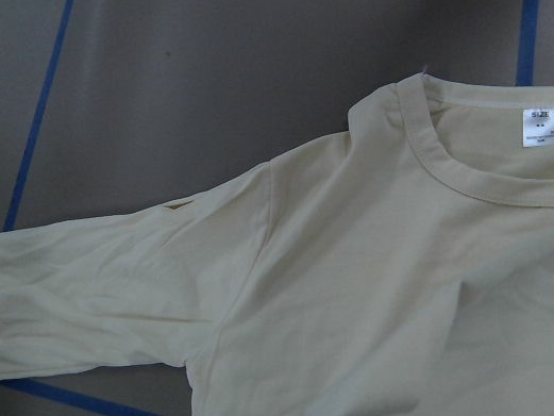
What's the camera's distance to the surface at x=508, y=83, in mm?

Roughly 330 mm

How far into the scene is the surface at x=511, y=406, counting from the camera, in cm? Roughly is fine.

Roughly 28 cm

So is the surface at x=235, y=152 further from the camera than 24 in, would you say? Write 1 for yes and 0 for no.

0

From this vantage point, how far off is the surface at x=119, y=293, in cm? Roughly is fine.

Roughly 38 cm

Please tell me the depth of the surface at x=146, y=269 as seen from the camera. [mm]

Roughly 375 mm

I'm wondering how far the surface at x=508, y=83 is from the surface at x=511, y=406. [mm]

Roughly 204 mm

